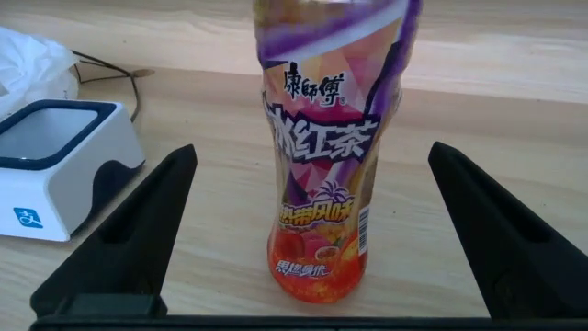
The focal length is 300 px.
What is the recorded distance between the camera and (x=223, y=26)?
525 millimetres

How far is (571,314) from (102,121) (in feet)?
0.992

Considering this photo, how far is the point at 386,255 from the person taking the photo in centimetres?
23.5

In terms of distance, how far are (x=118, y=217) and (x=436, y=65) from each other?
0.480 meters

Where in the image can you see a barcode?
(360, 228)

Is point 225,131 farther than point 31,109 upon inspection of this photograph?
Yes

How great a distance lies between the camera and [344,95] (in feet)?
0.362

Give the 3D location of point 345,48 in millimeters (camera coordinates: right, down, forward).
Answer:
(17, -39, 101)

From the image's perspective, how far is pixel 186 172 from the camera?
4.32 inches

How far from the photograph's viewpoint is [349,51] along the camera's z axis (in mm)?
102

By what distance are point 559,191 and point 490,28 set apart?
236 millimetres

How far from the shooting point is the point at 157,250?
0.087m

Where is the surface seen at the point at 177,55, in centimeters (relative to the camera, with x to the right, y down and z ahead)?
(-22.3, -20.9, 57.7)

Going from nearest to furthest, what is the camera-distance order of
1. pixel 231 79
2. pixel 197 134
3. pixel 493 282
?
pixel 493 282 < pixel 197 134 < pixel 231 79

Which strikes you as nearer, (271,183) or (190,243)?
(190,243)

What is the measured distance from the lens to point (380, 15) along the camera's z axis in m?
0.098

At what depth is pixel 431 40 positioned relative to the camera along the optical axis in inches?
17.15

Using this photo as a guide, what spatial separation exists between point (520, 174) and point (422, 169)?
4.07 inches
